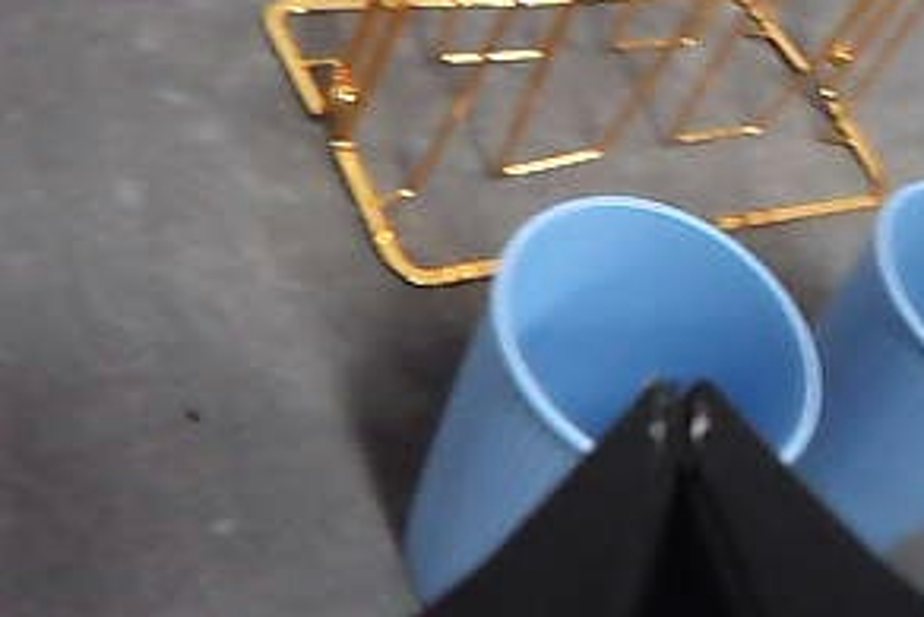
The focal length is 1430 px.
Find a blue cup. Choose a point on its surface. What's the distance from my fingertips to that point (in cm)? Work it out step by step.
Where the fingertips would meet: at (677, 431), depth: about 13.3 cm
Blue cup: at (624, 295), depth: about 37.5 cm
Ahead = object depth - fingertip depth = 37.5 - 13.3 = 24.2 cm
Right of the fingertips: about -1.4 cm
Down from the fingertips: about 1.4 cm
Total distance = sqrt(ahead^2 + right^2 + down^2) = sqrt(24.2^2 + (-1.4)^2 + 1.4^2) = 24.3 cm
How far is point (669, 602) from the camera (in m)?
0.113
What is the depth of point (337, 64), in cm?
49.8
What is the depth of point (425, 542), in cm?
37.2
